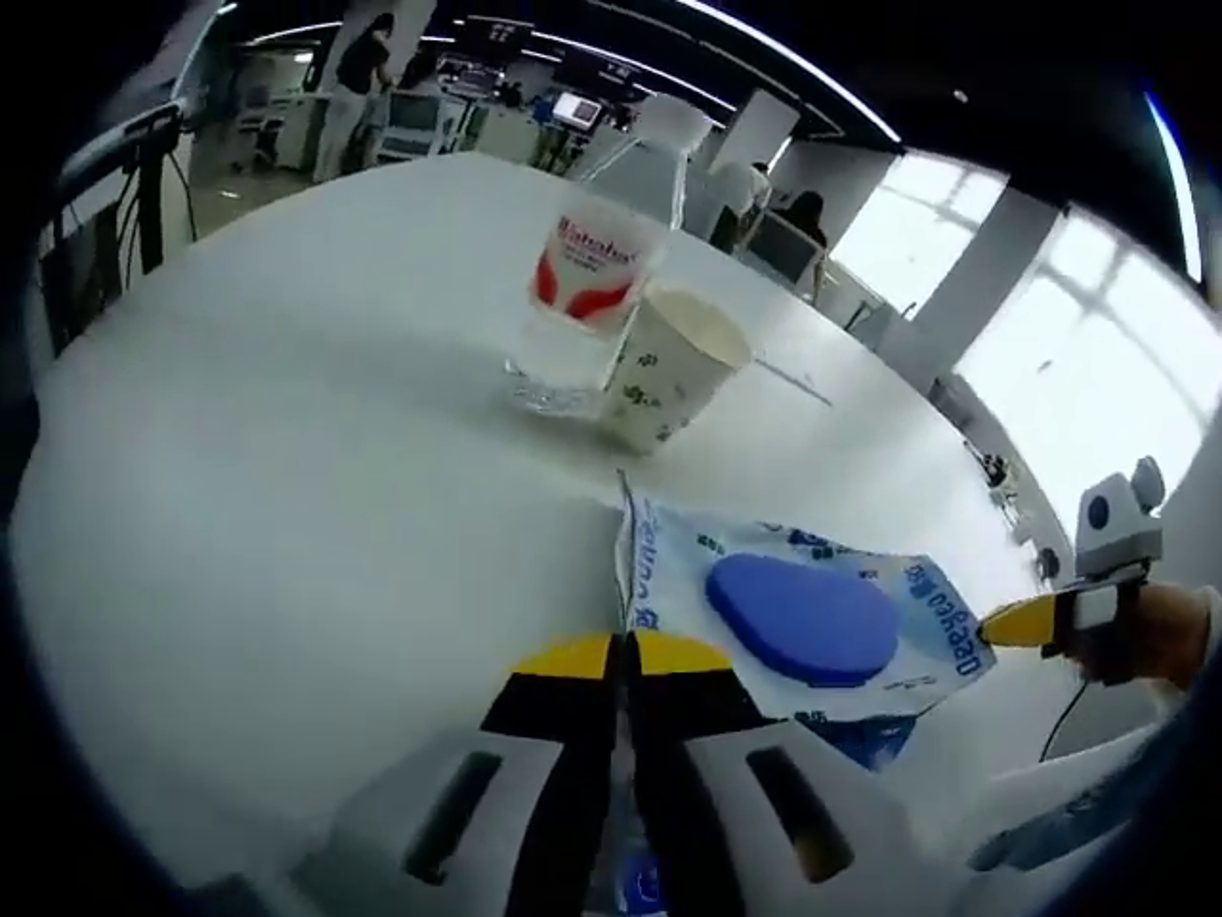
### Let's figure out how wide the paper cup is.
2.1 inches

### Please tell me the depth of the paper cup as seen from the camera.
7.4 inches

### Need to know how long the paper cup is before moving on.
3.9 inches

